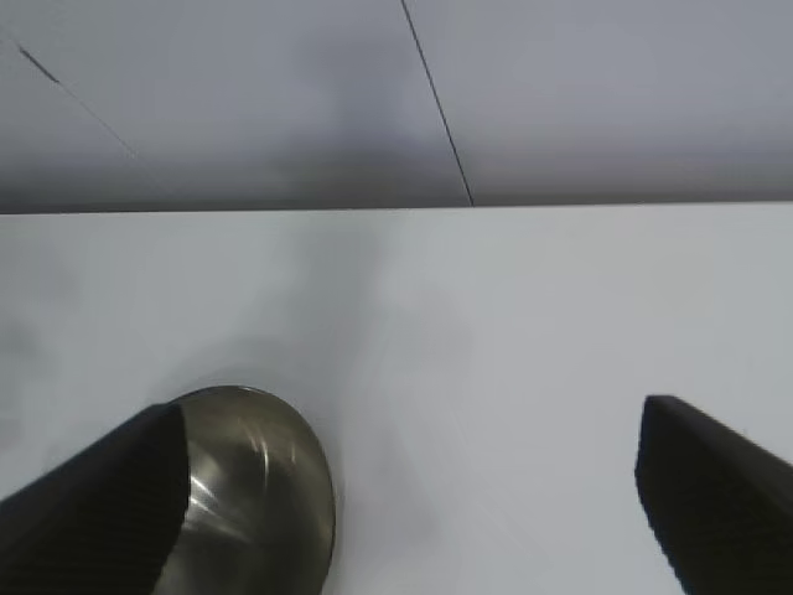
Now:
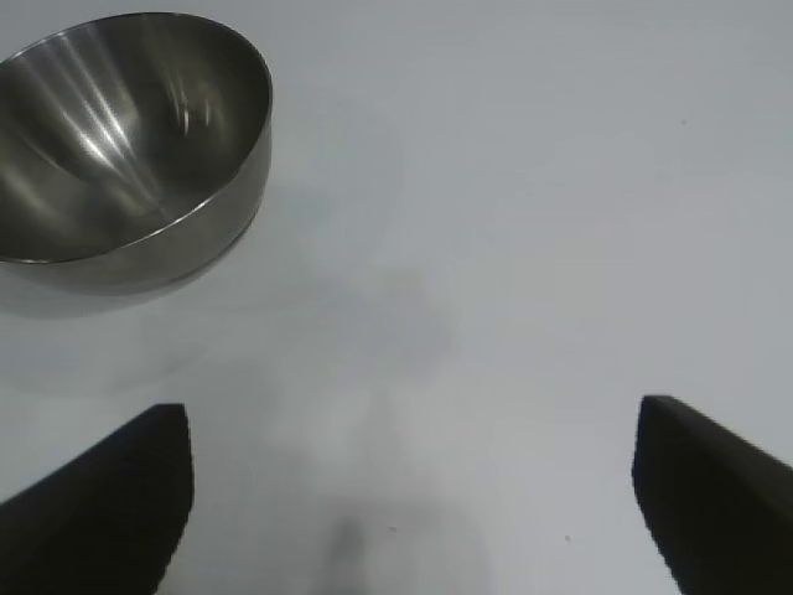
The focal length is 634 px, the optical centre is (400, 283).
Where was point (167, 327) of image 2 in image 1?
out of view
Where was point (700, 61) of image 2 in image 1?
[751, 336]
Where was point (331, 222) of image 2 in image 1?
[392, 575]
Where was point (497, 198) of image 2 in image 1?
[547, 541]
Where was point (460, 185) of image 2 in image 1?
[510, 523]
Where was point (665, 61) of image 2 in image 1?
[713, 338]
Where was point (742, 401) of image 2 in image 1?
out of view
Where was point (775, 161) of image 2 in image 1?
out of view
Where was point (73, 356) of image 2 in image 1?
out of view
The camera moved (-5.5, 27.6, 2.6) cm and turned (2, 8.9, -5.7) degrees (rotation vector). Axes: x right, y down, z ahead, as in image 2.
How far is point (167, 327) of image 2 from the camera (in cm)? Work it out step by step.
Same point in image 1: out of view, so can't triangulate
Depth by eye ≈ 39.4 cm
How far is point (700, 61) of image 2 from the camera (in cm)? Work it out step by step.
Same point in image 1: (751, 336)
Lens distortion: small
With the camera's turn undone = (751, 336) rotated by (-2, -8.9, 5.7) degrees = (626, 382)
Shift in y = 382 − 61 = 321 px
Pixels from centre = 382 − 283 = 99 px
Depth = (focal length × move down − pixels from centre × move ahead) ÷ shift = (634 × 27.6 − 99 × 2.6) ÷ 321 = (17498.4 − 257.4) ÷ 321 = 17241 ÷ 321 = 53.7 cm
